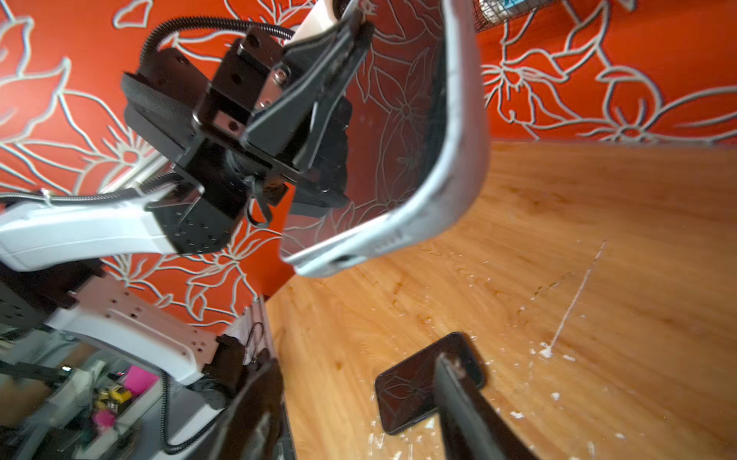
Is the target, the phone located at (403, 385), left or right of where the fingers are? right
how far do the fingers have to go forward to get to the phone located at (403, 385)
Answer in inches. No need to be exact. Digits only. 6
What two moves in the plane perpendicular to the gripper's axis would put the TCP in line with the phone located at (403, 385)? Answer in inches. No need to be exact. right: 3, down: 11
